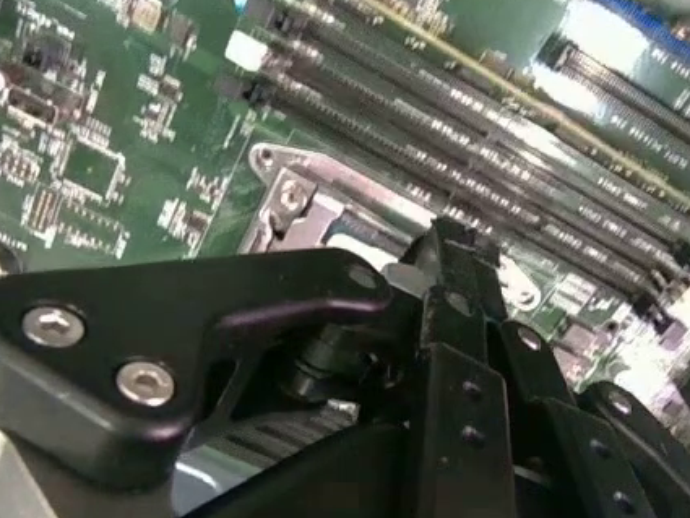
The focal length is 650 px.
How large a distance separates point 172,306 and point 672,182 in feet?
0.530

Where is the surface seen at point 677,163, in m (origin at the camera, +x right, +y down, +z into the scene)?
(0.099, -0.029, 0.184)

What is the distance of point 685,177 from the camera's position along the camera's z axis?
187 millimetres

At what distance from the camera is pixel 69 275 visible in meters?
0.082

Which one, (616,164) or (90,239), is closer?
(616,164)

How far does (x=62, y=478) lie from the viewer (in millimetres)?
69

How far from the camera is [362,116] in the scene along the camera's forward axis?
0.611ft

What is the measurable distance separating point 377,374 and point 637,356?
14.0 cm

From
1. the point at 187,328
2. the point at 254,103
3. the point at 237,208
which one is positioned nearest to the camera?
the point at 187,328

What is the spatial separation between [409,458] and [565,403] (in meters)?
0.035

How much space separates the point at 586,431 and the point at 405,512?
0.037 metres

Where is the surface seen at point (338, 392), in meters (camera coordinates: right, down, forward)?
(-0.001, 0.023, 0.109)

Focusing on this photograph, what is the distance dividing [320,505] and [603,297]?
163mm

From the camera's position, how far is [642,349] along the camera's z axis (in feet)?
0.696

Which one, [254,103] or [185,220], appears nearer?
[254,103]

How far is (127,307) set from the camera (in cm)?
8.1

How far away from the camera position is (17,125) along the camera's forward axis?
0.664 feet

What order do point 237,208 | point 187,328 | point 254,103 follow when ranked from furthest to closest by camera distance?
1. point 237,208
2. point 254,103
3. point 187,328

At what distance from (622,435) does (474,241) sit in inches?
2.37

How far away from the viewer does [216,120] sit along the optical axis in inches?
7.69

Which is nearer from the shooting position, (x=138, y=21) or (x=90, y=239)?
(x=138, y=21)

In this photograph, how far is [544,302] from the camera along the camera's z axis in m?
0.209

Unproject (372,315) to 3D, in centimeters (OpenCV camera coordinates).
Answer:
(0.5, 1.0, 10.7)
